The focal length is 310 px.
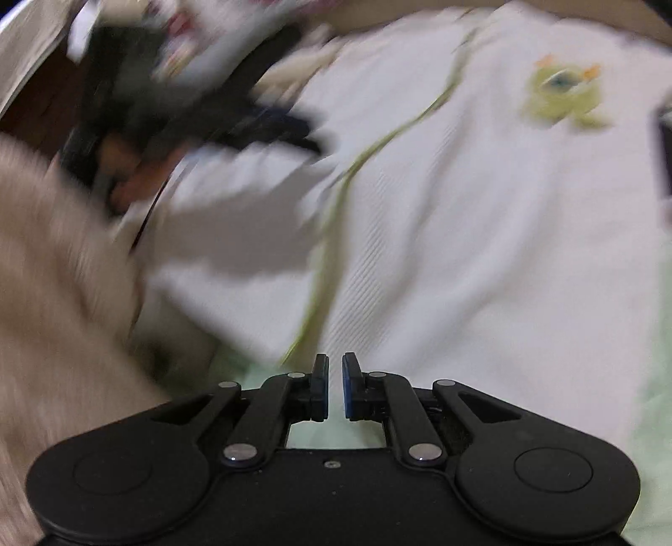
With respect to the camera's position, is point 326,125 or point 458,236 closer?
point 458,236

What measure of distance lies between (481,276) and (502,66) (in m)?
0.30

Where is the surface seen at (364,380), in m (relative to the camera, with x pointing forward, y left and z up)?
(0.102, -0.012, -0.030)

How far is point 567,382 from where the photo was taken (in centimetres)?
14.1

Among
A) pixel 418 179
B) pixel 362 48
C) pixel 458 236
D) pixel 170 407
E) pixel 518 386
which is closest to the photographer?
pixel 170 407

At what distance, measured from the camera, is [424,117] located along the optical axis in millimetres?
303

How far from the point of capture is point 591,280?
0.15m

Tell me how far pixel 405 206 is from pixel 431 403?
21.0cm

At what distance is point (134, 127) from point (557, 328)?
313 mm

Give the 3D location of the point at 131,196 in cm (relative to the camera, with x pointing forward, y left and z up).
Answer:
(22.2, 17.1, 8.2)

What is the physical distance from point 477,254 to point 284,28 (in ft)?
2.32

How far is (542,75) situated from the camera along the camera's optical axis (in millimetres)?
234

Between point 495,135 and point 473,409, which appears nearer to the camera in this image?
point 473,409

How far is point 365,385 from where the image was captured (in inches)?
3.96

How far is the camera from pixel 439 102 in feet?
0.99

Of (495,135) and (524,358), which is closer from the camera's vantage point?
(524,358)

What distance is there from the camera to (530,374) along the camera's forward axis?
0.16 m

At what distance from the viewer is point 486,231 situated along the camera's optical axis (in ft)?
0.70

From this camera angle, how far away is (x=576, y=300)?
0.16m

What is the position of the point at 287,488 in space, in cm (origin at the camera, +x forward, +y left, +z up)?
(4.8, 0.8, -3.5)

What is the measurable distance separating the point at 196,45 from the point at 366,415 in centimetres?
113.0

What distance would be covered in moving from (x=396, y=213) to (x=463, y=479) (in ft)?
0.79

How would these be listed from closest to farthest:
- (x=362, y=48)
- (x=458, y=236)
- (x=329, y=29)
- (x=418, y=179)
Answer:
(x=458, y=236) → (x=418, y=179) → (x=362, y=48) → (x=329, y=29)
